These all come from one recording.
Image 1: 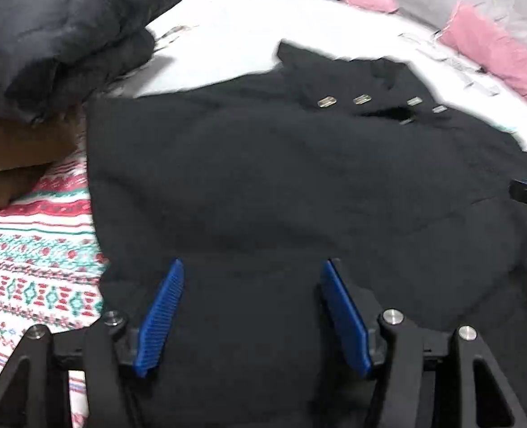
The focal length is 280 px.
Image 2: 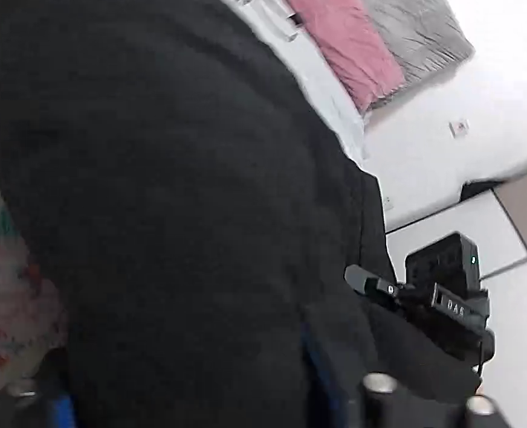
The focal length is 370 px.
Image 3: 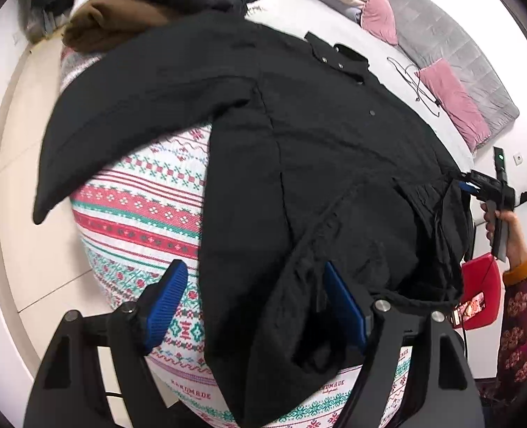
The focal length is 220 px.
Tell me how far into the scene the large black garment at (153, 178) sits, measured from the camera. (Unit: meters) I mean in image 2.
0.088
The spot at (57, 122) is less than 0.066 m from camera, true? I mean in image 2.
Nope
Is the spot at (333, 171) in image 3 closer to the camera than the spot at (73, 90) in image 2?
Nope
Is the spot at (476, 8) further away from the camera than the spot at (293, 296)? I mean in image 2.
Yep
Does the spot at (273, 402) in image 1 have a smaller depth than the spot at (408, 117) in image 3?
Yep
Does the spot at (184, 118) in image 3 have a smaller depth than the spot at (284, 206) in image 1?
Nope
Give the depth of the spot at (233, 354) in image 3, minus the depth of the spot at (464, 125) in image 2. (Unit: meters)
-1.613
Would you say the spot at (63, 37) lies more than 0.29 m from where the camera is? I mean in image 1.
Nope
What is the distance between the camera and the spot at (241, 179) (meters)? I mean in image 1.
0.157
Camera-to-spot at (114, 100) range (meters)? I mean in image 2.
0.091
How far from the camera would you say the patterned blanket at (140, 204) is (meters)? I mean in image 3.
0.158
